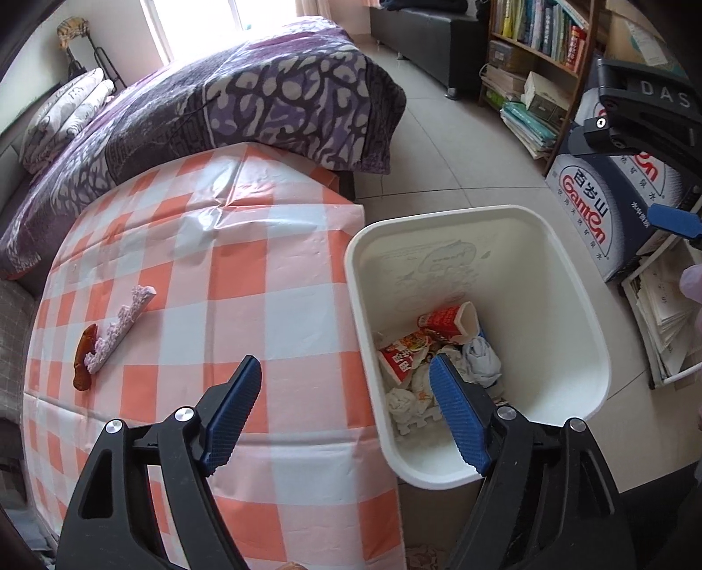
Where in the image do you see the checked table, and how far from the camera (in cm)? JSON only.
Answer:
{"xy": [228, 281], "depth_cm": 22.6}

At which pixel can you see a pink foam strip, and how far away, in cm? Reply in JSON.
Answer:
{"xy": [120, 322], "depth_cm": 20.7}

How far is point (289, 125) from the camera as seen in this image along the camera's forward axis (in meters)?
0.37

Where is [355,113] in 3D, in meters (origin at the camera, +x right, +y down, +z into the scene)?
(0.015, -0.282, 0.364)

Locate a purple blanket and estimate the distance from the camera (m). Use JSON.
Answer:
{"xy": [245, 92], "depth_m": 0.331}

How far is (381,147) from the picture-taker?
16.85 inches

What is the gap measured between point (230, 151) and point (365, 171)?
23.6cm

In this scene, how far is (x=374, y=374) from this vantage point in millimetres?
178

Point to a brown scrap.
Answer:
(83, 355)

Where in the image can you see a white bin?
[583, 307]

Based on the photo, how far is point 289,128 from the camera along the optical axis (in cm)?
37.4

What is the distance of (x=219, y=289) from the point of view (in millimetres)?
223

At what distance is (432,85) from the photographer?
95.6cm

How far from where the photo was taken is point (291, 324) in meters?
0.20

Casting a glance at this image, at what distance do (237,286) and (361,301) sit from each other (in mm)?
109

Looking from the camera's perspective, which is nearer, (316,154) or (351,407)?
(351,407)

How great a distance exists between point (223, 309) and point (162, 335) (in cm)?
7.2

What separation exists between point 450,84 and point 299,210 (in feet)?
3.36

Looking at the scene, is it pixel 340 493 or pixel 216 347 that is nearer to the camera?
pixel 340 493

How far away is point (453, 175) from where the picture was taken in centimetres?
63.7

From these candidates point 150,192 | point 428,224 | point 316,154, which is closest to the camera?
point 428,224

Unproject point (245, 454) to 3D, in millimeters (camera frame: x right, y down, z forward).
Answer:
(-73, 120, 161)
